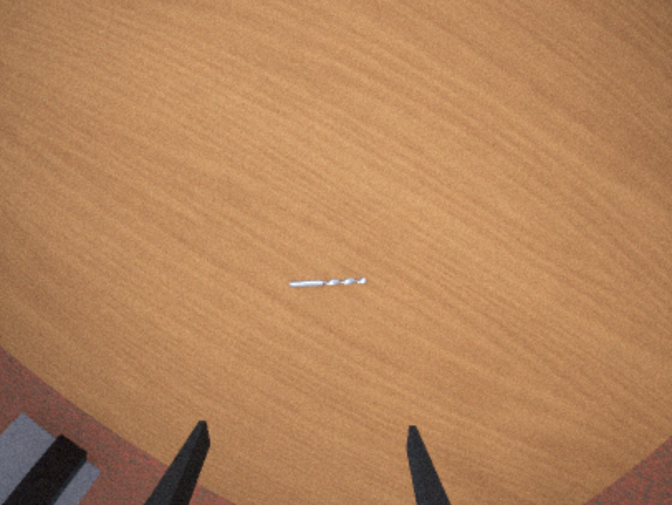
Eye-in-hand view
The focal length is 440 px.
As seen in the photo, which lies farther from the camera: the surface at [366, 240] or the surface at [172, 398]?
=> The surface at [172, 398]
How far into the scene is the surface at [467, 480], counting from the camera?
=> 46.4 cm
Checking: how far is the surface at [351, 235] from my camera right now?
=> 37.5 cm
Answer this for the image: the surface at [648, 73] closer to the camera than the surface at [386, 327]? Yes or no?
=> Yes
If I drew a straight line from the surface at [467, 480] to the surface at [295, 222], how long would it be?
=> 36.6 cm
I need the actual distance from the surface at [351, 235] to the surface at [366, 240], not the on-screen one.
=> 1.3 cm
